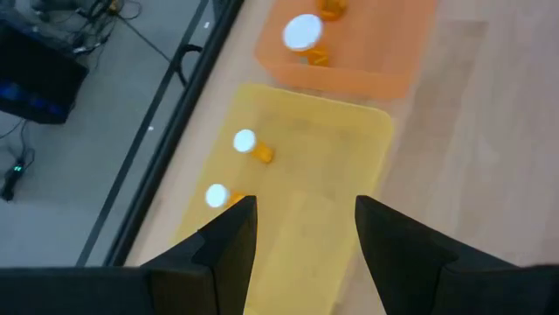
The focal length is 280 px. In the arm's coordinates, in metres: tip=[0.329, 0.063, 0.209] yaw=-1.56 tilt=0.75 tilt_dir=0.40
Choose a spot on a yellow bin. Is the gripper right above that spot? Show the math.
Yellow bin: at (327, 135)
Where the gripper would land: (359, 240)
Error right in the image ≈ -0.028 m
Error up in the image ≈ 0.124 m
Image right, in the arm's axes = (cos(yaw), sin(yaw)) = (cos(-1.56), sin(-1.56)) = (0.011, -1.000)
Image up, in the arm's axes = (-sin(yaw), cos(yaw)) = (1.000, 0.011)
Move = error right × image right + error up × image up = -0.028 × (0.011, -1.000) + 0.124 × (1.000, 0.011) = (0.124, 0.029) m
Goal = tip + move = (0.329, 0.063) + (0.124, 0.029) = (0.453, 0.092) m
Distance to move = √(0.124² + 0.029²) = 0.127 m
Lined up (within 0.02 m)? 0.127 ≥ 0.02, so no
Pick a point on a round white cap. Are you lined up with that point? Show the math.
Round white cap: at (245, 136)
Where the gripper would land: (359, 240)
Error right in the image ≈ -0.107 m
Error up in the image ≈ 0.109 m
Image right, in the arm's axes = (cos(yaw), sin(yaw)) = (cos(-1.56), sin(-1.56)) = (0.011, -1.000)
Image up, in the arm's axes = (-sin(yaw), cos(yaw)) = (1.000, 0.011)
Move = error right × image right + error up × image up = -0.107 × (0.011, -1.000) + 0.109 × (1.000, 0.011) = (0.108, 0.108) m
Goal = tip + move = (0.329, 0.063) + (0.108, 0.108) = (0.437, 0.171) m
Distance to move = √(0.108² + 0.108²) = 0.153 m
Lined up (within 0.02 m)? 0.153 ≥ 0.02, so no
